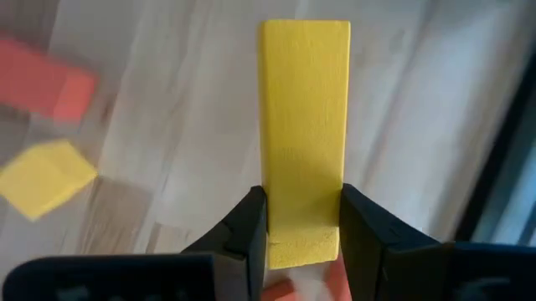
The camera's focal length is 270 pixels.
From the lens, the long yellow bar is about 9.1 cm away.
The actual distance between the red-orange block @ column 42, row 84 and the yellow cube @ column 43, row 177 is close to 5.0 cm.
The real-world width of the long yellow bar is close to 2.9 cm.
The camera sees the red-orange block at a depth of 13.9 cm.
